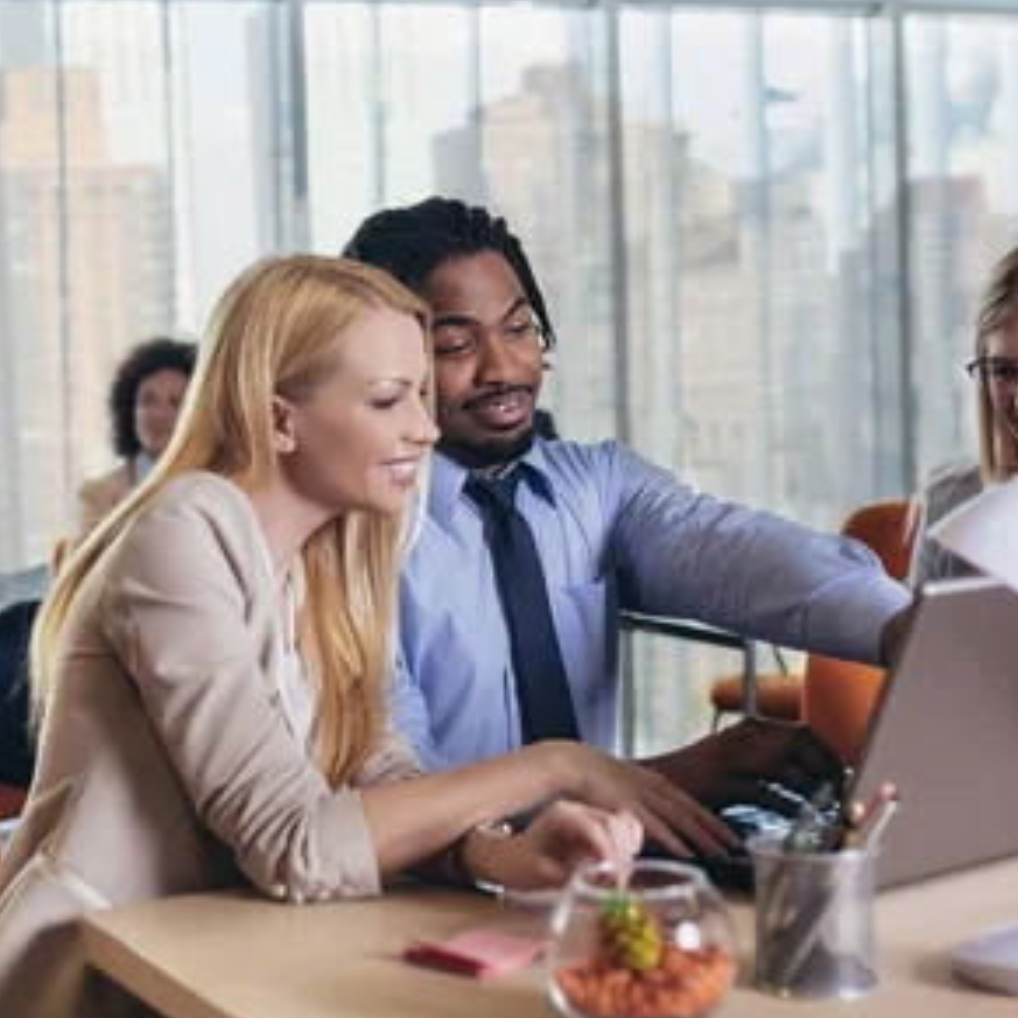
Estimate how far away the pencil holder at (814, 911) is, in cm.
145.3
